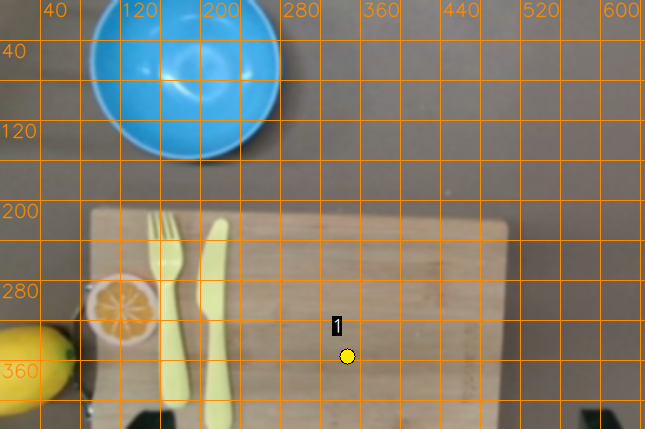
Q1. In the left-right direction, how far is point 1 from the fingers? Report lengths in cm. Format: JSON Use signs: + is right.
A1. {"right_cm": -5.1}

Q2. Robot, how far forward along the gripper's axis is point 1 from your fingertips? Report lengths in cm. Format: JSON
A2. {"answer_cm": 37.4}

